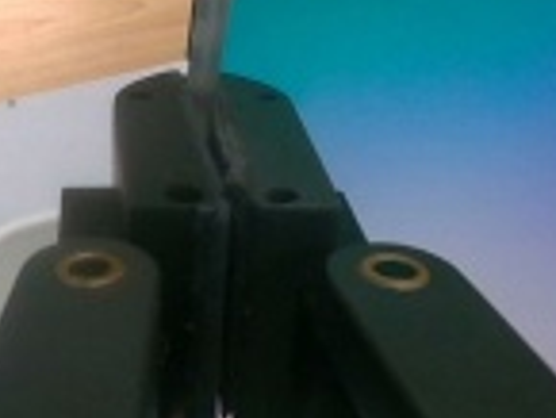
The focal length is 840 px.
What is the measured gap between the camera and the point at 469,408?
2.54 inches

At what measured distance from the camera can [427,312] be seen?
0.076 m

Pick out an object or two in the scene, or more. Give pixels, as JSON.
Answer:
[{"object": "case", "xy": [511, 47]}]

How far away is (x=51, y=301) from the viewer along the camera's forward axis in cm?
7.3

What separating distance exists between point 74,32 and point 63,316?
35.5cm

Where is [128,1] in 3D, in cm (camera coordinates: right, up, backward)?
(-7.8, 10.7, -42.3)

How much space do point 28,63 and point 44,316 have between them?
338 millimetres

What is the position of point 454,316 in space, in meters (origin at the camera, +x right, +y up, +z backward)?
(0.015, -0.009, -0.076)

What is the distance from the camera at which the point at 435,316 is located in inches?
2.98

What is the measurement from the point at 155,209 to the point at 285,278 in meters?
0.015

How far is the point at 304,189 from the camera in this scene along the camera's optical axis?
90 millimetres

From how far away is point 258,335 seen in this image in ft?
0.290

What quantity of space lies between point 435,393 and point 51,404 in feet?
0.096

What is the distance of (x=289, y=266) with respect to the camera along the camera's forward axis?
0.087 meters

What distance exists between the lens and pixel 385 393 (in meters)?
0.069
